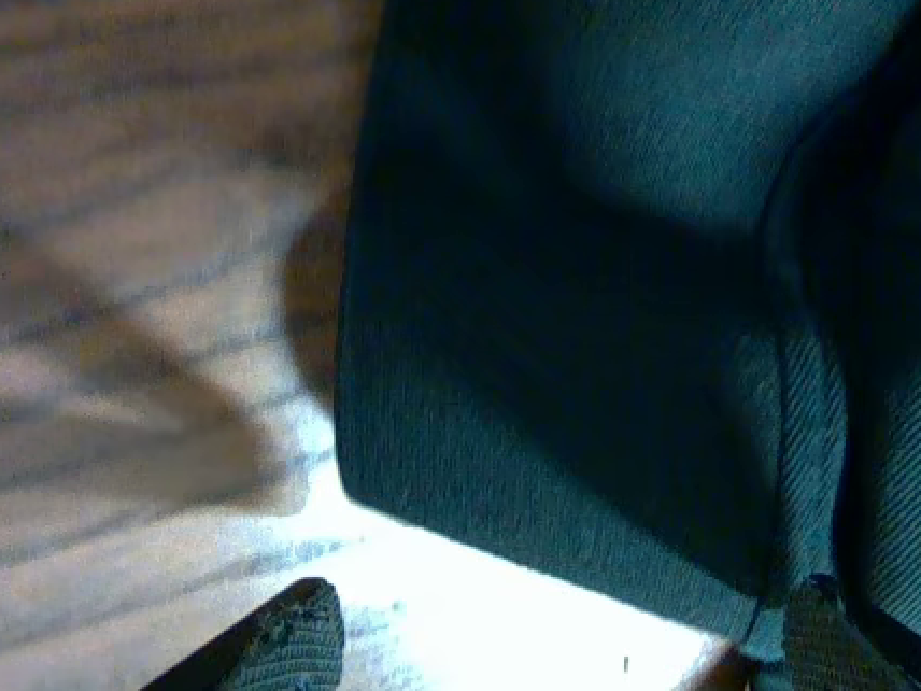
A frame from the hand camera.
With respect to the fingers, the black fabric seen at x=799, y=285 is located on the right.
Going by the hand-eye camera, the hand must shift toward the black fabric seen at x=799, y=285 up.
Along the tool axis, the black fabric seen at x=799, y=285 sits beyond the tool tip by three centimetres.
